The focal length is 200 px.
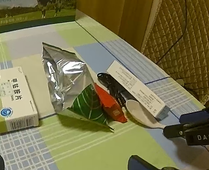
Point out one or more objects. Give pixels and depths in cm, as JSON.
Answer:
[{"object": "checked bench", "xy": [90, 168], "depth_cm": 23.6}]

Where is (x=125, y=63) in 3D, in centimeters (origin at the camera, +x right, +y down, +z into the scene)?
(4.6, -4.7, 44.5)

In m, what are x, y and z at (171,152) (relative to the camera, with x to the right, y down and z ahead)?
(0.103, 0.095, 0.279)

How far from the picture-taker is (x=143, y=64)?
0.458 meters

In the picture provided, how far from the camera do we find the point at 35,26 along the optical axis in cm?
52.5

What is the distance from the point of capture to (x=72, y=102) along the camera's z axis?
26.8 cm

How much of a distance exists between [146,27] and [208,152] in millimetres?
852

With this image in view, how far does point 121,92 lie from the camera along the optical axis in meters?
0.340

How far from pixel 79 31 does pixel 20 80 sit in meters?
0.282

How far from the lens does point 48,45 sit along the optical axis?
1.172 ft

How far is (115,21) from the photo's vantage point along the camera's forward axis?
35.06 inches

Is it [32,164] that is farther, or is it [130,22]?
[130,22]

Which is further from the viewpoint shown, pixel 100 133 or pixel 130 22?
pixel 130 22

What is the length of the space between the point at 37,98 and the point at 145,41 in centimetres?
79.5

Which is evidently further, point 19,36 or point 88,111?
point 19,36

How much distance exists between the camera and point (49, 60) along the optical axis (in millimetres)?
338

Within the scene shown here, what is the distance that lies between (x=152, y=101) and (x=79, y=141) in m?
0.126

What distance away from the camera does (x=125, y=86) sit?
0.338 metres
